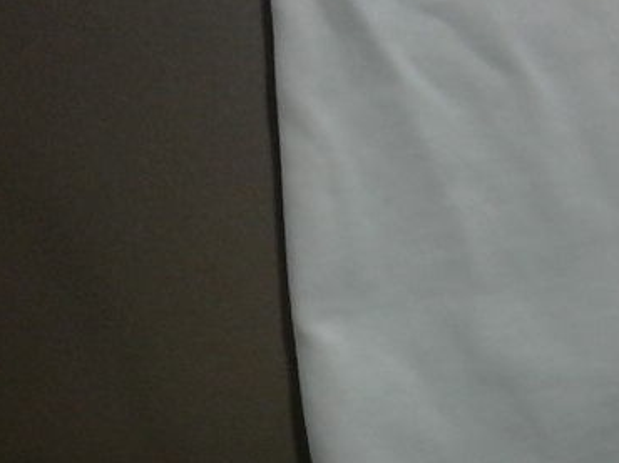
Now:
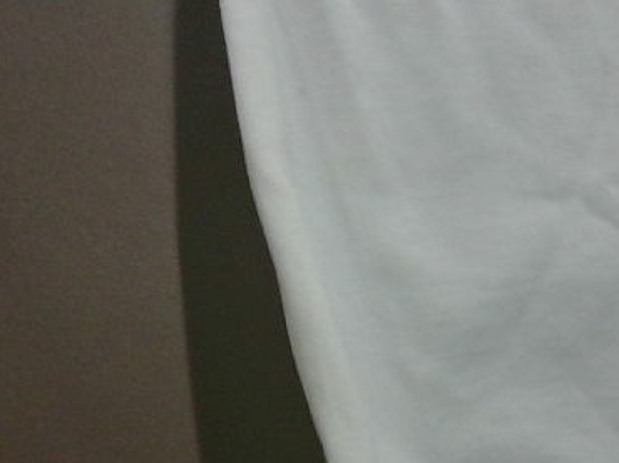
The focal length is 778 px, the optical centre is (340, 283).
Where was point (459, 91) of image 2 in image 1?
[562, 174]
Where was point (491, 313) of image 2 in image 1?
[613, 411]
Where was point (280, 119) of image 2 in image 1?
[378, 221]
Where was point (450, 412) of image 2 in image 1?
out of view
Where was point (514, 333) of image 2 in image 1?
out of view
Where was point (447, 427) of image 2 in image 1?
out of view
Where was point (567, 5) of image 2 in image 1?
out of view
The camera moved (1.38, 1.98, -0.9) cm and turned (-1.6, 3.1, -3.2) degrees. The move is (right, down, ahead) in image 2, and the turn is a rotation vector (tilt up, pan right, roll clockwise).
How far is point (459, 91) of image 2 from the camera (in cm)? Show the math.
Same point in image 1: (562, 174)
Lens distortion: small
With the camera's turn undone = (562, 174) rotated by (1.6, -3.1, 3.2) degrees = (524, 165)
Parallax in y = 165 - 91 = 74 px
Pixels from centre = 165 - 283 = -118 px
Depth = (focal length · move down - pixels from centre · move ahead) / parallax = (778 · 1.98 - (-118) · (-0.9)) / 74 = (1540.44 - 106.2) / 74 = 1434.24 / 74 = 19.4 cm
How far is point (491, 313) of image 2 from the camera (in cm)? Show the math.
Same point in image 1: (613, 411)
Lens distortion: small
With the camera's turn undone = (613, 411) rotated by (1.6, -3.1, 3.2) degrees = (559, 400)
Parallax in y = 400 - 313 = 87 px
Pixels from centre = 400 - 283 = 117 px
Depth = (focal length · move down - pixels from centre · move ahead) / parallax = (778 · 1.98 - 117 · (-0.9)) / 87 = (1540.44 - (-105.3)) / 87 = 1645.74 / 87 = 18.9 cm
